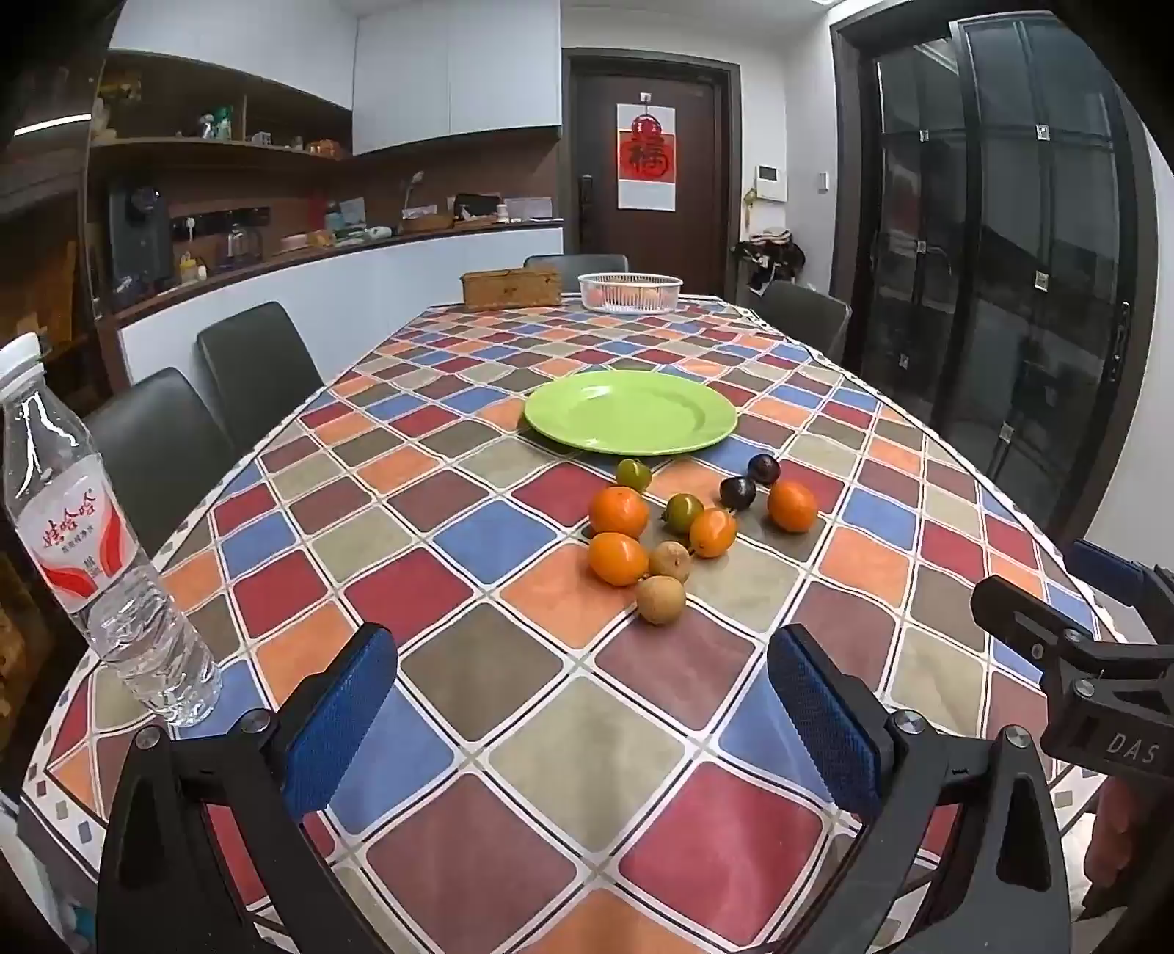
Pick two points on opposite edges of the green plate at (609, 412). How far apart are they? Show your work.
Physical size ~ 21.5 cm
Edges: (524, 409), (736, 416)
Size in pixels = sqrt((736 - 524)**2 + (416 - 409)**2) = 212 px
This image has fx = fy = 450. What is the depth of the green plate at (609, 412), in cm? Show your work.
Depth = focal length * physical size / size in pixels = 450 * 21.5 / 212 = 45.6 cm
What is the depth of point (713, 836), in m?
0.143
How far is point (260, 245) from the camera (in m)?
1.202
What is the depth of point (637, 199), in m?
2.116
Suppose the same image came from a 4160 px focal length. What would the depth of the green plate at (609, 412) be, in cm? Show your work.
Depth = focal length * physical size / size in pixels = 4160 * 21.5 / 212 = 421.9 cm
